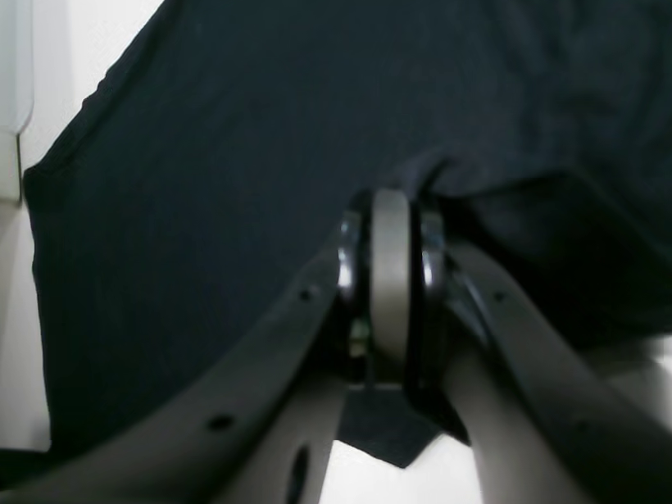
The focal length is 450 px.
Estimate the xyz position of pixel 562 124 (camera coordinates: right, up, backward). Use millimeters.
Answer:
(92, 52, -173)

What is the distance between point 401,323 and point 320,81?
0.728ft

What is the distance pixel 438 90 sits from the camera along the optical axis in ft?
0.727

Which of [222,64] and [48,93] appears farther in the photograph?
[48,93]

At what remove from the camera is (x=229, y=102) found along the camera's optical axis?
1.127 feet

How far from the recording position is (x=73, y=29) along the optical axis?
56.8 centimetres

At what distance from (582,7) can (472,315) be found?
16.5 centimetres

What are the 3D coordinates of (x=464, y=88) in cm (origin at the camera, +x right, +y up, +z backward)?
(6.2, 7.9, -21.1)

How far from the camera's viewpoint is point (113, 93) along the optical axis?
473mm

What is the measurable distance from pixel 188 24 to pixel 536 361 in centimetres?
41.2

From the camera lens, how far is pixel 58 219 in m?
0.554

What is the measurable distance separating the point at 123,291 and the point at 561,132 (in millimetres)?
397

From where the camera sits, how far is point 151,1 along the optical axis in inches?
17.46

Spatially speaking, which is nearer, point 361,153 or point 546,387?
point 546,387

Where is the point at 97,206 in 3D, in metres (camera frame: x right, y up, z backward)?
(-0.234, 0.045, -0.489)

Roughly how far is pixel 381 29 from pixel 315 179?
0.091 meters

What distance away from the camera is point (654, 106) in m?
0.149

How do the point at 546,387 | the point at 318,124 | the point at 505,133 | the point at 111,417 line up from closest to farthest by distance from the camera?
the point at 546,387
the point at 505,133
the point at 318,124
the point at 111,417

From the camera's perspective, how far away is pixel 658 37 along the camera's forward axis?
0.151 meters

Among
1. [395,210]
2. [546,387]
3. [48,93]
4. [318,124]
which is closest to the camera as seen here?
[546,387]

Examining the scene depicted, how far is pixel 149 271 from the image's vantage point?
40.8cm

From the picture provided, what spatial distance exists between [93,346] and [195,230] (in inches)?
7.86

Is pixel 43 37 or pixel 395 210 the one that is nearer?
pixel 395 210
